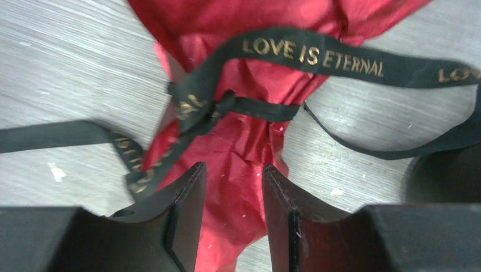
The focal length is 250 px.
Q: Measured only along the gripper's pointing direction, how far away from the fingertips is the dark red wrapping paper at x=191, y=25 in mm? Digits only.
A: 75
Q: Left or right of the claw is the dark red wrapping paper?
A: left
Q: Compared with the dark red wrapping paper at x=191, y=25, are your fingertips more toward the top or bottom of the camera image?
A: bottom
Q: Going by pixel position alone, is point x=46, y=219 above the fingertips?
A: no
